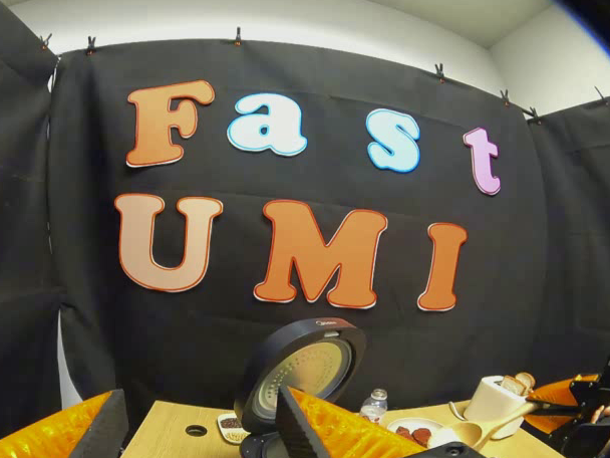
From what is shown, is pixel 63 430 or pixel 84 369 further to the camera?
pixel 84 369

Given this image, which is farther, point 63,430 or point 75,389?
point 75,389

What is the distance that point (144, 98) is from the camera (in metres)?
0.851

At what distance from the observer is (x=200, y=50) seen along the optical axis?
35.51 inches

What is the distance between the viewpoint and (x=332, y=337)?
480mm

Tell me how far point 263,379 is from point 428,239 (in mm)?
753

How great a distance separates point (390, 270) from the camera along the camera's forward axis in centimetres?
94.9

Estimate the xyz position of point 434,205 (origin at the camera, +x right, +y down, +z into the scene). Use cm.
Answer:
(43.4, -9.3, 99.5)

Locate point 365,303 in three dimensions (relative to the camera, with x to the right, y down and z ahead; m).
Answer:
(0.190, 0.241, 0.924)

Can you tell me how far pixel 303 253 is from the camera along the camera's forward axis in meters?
0.892

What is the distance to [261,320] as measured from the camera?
34.29 inches

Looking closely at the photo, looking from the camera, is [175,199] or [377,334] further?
[377,334]

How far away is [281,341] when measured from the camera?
437 millimetres

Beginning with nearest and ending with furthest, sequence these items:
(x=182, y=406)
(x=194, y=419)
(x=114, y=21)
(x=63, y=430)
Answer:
(x=63, y=430) < (x=194, y=419) < (x=182, y=406) < (x=114, y=21)

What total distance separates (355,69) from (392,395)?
48.49 inches

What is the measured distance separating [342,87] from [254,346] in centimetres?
95.8

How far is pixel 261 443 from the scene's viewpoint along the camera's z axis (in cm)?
43.8

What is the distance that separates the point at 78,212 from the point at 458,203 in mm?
1238

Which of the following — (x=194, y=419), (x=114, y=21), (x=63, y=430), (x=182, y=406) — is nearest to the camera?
(x=63, y=430)

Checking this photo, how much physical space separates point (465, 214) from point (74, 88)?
1.420 metres

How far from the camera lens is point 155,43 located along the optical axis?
87.5 cm

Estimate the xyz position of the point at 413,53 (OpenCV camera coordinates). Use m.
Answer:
(0.532, -0.816, 1.113)

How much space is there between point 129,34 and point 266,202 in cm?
89.6
